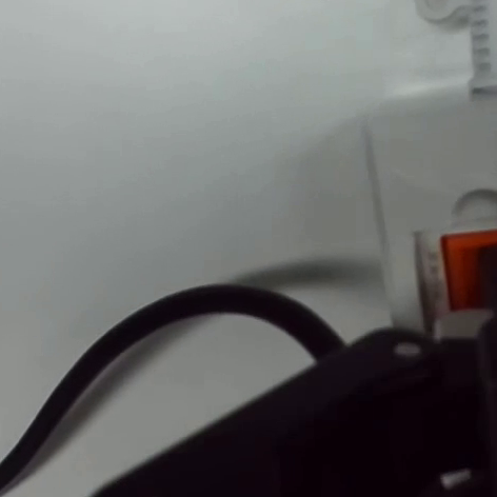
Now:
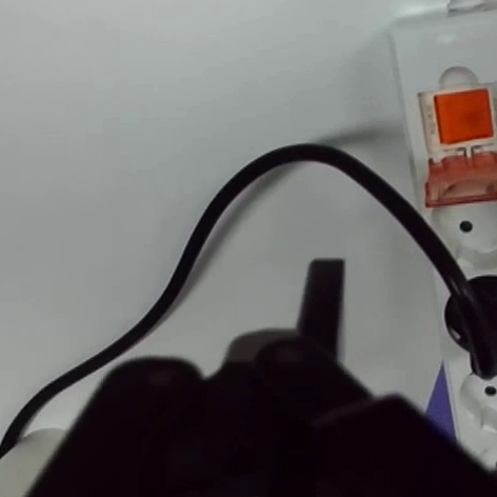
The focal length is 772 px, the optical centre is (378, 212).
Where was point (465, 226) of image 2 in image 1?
hidden
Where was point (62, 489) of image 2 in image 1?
on the gripper
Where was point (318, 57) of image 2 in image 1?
[263, 132]
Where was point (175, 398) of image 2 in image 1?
on the gripper
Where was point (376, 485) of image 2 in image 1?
on the gripper
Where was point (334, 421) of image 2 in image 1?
on the gripper
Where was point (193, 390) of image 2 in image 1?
on the gripper
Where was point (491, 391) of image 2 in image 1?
out of view
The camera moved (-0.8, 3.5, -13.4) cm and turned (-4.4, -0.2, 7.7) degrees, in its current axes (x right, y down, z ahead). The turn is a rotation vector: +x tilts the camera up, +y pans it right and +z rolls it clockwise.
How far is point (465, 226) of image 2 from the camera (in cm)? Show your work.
In image 1: hidden, so can't triangulate
Depth by eye: about 33.4 cm
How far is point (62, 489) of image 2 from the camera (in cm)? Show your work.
In image 1: it moves with the camera, so can't triangulate
Depth by eye: about 8.9 cm
